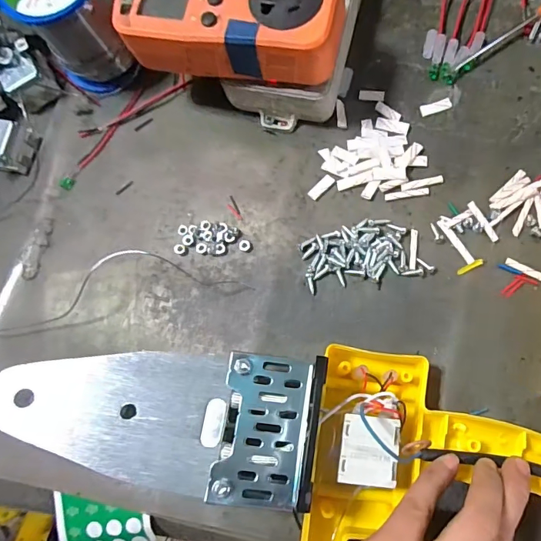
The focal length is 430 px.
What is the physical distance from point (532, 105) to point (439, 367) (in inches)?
7.40

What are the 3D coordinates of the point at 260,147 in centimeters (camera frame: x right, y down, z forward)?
(-0.4, -8.3, 31.5)

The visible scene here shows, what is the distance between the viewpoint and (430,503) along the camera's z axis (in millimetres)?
185

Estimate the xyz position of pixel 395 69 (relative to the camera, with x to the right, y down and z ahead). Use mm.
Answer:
(90, -138, 307)

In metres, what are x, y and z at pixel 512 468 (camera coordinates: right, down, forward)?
(0.125, 0.103, 0.196)

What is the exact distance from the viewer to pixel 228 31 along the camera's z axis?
0.262m

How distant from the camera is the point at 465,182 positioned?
27.3 cm

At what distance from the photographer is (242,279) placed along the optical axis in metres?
0.293

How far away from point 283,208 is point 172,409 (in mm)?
147

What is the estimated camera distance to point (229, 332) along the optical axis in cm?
28.3

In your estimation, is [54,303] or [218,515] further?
[54,303]

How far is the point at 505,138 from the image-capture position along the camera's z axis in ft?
0.909

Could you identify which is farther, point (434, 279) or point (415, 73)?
point (415, 73)

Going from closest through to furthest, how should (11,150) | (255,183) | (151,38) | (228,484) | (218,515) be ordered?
(228,484) → (218,515) → (151,38) → (255,183) → (11,150)

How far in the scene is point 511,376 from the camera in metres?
0.234

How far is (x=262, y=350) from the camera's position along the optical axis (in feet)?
0.893

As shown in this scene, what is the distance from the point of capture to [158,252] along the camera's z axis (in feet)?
1.012

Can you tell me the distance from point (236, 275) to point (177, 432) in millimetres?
110

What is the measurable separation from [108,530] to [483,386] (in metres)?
0.249

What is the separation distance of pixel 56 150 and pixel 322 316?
226 millimetres

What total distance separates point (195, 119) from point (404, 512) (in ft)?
0.939

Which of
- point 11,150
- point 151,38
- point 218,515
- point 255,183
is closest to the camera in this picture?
point 218,515
